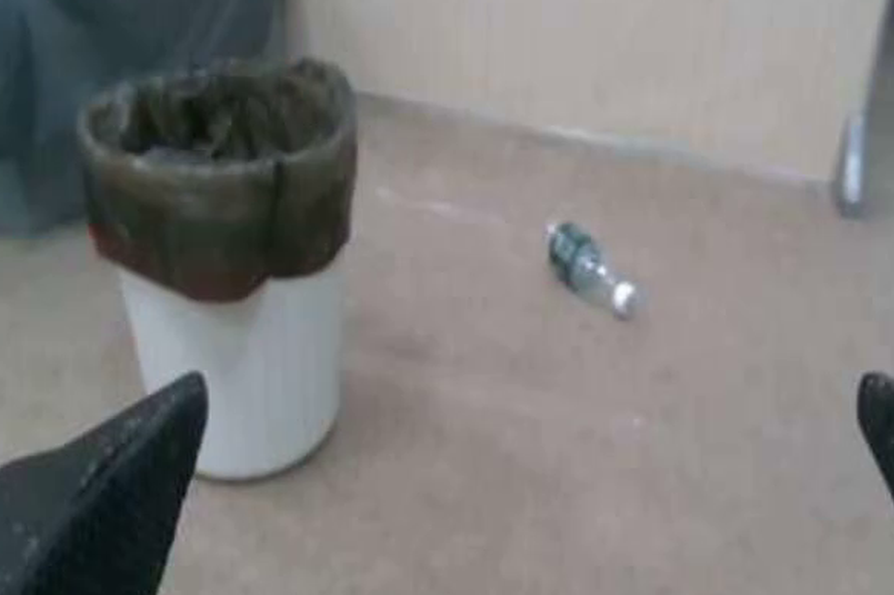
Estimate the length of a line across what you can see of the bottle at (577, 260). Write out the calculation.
Real span ≈ 16.3 cm
Edge pixels: (546, 229), (631, 314)
Span in pixels = √((631 - 546)² + (314 - 229)²) = 120 px
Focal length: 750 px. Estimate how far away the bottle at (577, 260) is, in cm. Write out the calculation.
Depth = focal length · real span / span in pixels = 750 · 16.3 / 120 = 101.9 cm
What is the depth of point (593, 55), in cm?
154.8
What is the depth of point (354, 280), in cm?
105.6
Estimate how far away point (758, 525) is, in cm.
71.9
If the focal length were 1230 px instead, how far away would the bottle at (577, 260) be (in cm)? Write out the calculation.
Depth = focal length · real span / span in pixels = 1230 · 16.3 / 120 = 167.1 cm
